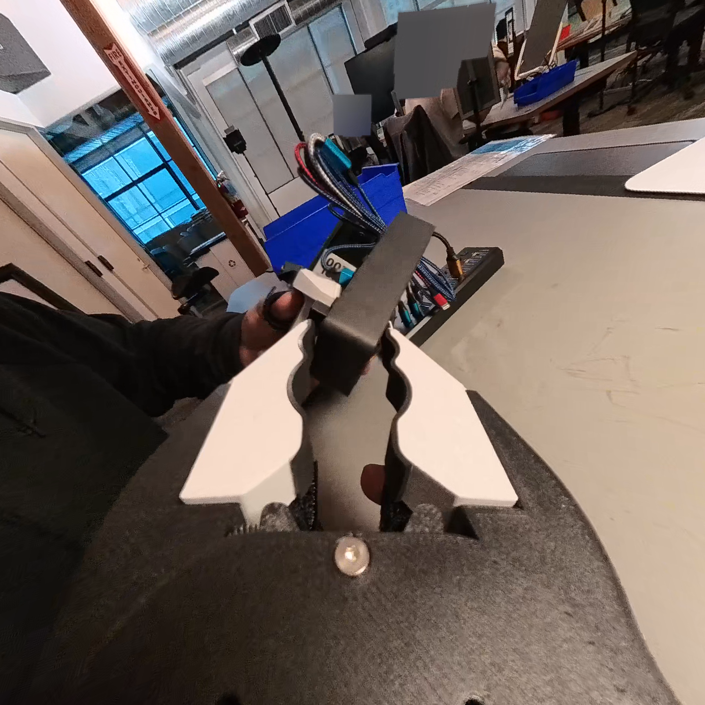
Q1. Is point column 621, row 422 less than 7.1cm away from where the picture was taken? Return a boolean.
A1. False

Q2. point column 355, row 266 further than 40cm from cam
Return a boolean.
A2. False

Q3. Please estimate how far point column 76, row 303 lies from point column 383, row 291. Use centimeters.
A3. 329.4cm.

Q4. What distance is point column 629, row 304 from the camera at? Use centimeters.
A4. 22.3cm.

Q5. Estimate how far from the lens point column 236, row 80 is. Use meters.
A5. 4.931m.

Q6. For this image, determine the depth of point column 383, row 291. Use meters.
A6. 0.142m.

